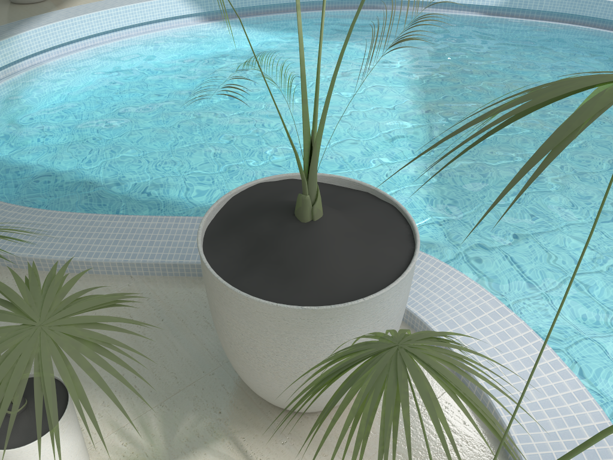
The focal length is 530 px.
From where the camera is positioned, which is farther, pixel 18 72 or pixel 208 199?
pixel 18 72

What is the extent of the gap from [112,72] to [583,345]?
4499mm

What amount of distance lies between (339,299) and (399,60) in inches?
176

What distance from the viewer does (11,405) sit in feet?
4.63

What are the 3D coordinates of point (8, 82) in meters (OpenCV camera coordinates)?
(-2.68, -1.32, 4.77)

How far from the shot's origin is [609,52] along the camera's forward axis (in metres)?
5.66

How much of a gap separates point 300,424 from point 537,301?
1.48 metres

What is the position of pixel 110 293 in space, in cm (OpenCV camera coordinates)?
(-84, 27, 228)

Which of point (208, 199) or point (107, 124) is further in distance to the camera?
point (107, 124)

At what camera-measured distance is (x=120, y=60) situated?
207 inches

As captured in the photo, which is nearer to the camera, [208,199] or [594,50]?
[208,199]

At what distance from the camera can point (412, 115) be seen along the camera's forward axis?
435cm

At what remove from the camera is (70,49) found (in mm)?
5452

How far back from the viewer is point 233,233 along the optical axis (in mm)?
1569

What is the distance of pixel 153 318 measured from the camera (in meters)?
2.17

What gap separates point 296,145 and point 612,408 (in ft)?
8.45

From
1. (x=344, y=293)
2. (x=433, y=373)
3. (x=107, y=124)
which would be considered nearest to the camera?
(x=433, y=373)

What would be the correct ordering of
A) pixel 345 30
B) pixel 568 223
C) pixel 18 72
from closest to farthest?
pixel 568 223 < pixel 18 72 < pixel 345 30

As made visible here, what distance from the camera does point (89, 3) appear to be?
565 centimetres

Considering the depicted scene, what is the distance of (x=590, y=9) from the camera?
20.5ft

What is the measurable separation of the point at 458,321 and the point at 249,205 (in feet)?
3.16

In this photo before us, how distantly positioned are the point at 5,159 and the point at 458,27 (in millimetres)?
5061

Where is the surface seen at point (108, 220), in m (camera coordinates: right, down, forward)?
(-0.96, -0.05, 2.57)
